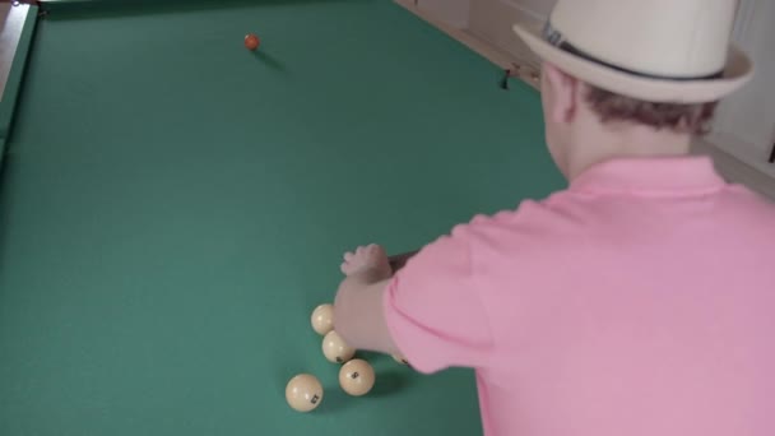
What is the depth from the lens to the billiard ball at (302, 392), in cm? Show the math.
Edge pixels: (304, 373), (304, 412)
Real size across the view ≈ 7.3 cm
Size in the image = 412 - 373 = 39 px
Focal length ≈ 670 px
Distance = focal length * real size / size in the image = 670 * 7.3 / 39 = 125.4 cm
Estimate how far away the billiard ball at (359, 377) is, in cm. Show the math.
Edge pixels: (357, 358), (357, 396)
Real size across the view ≈ 7.4 cm
Size in the image = 396 - 358 = 38 px
Distance = focal length * real size / size in the image = 670 * 7.4 / 38 = 130.5 cm
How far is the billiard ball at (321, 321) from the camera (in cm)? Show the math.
Edge pixels: (322, 303), (322, 335)
Real size across the view ≈ 6.8 cm
Size in the image = 335 - 303 = 32 px
Distance = focal length * real size / size in the image = 670 * 6.8 / 32 = 142.4 cm
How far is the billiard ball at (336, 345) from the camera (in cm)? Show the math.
Edge pixels: (324, 335), (349, 359)
Real size across the view ≈ 7.1 cm
Size in the image = sqrt((349 - 324)^2 + (359 - 335)^2) = 35 px
Distance = focal length * real size / size in the image = 670 * 7.1 / 35 = 135.9 cm
